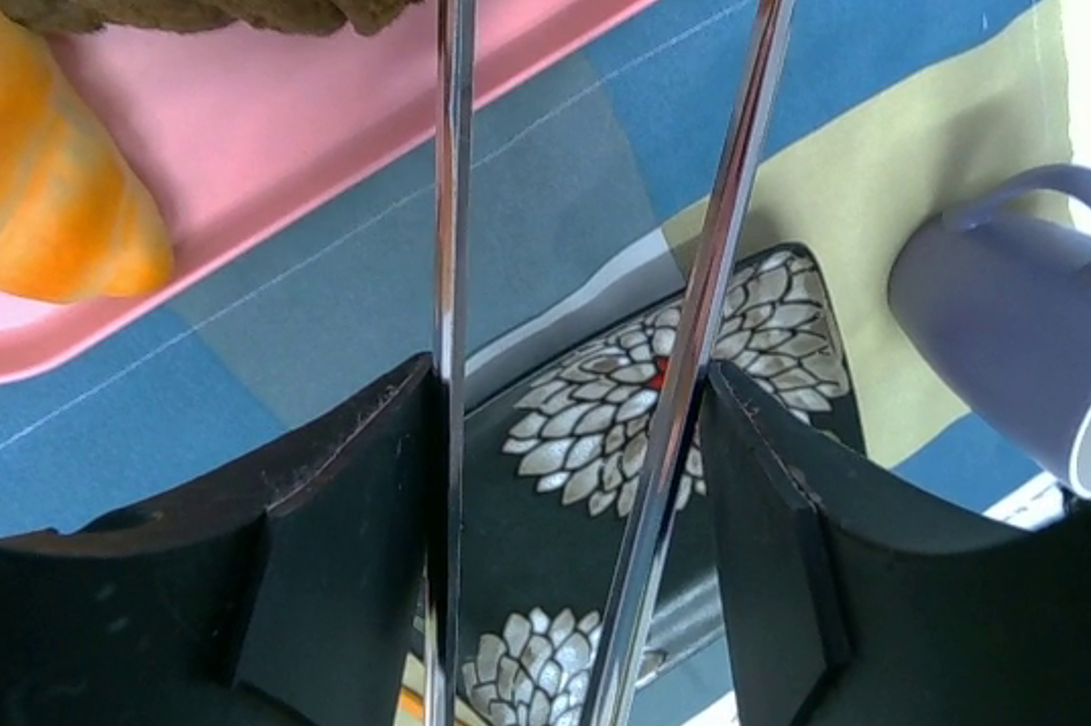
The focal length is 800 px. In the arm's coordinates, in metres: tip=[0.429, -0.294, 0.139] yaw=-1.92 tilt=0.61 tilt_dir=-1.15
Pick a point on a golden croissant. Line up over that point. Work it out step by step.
Golden croissant: pixel (64, 224)
Going straight down, the gripper lands at: (428, 191)
Gap right in the image ≈ -0.085 m
Gap up in the image ≈ 0.017 m (measured parallel to the ground, though from here the point appears below the landing spot)
Image right, in the arm's axes = (cos(yaw), sin(yaw)) = (cos(-1.92), sin(-1.92)) = (-0.342, -0.940)
Image up, in the arm's axes = (-sin(yaw), cos(yaw)) = (0.940, -0.342)
Move = gap right * image right + gap up * image up = -0.085 * (-0.342, -0.940) + 0.017 * (0.940, -0.342) = (0.045, 0.074) m
New position = tip + move = (0.429, -0.294) + (0.045, 0.074) = (0.474, -0.220) m
Distance to move = sqrt(0.045^2 + 0.074^2) = 0.087 m
Lined up already (within 0.02 m)? 0.087 >= 0.02, so no
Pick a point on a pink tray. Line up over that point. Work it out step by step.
Pink tray: pixel (249, 127)
Going straight down, the gripper lands at: (428, 191)
Gap right in the image ≈ -0.044 m
Gap up in the image ≈ 0.025 m
Image right, in the arm's axes = (cos(yaw), sin(yaw)) = (cos(-1.92), sin(-1.92)) = (-0.342, -0.940)
Image up, in the arm's axes = (-sin(yaw), cos(yaw)) = (0.940, -0.342)
Move = gap right * image right + gap up * image up = -0.044 * (-0.342, -0.940) + 0.025 * (0.940, -0.342) = (0.039, 0.033) m
New position = tip + move = (0.429, -0.294) + (0.039, 0.033) = (0.468, -0.261) m
Distance to move = sqrt(0.039^2 + 0.033^2) = 0.051 m
Lined up already (within 0.02 m)? 0.051 >= 0.02, so no
